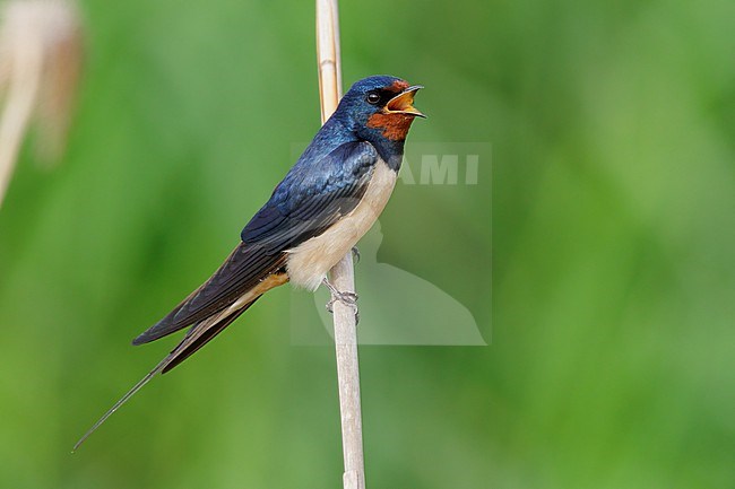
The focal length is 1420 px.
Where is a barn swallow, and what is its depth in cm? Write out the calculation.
Position in the image: (301, 218)
Edges: (74, 448), (420, 86)
Apparent size = √((420 − 74)² + (448 − 86)²) = 501 px
Actual size ≈ 15.5 cm
Depth = focal length × actual size / apparent size = 1420 × 15.5 / 501 = 43.9 cm
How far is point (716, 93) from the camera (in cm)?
62.3
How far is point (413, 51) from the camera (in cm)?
61.7
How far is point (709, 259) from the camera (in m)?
0.628
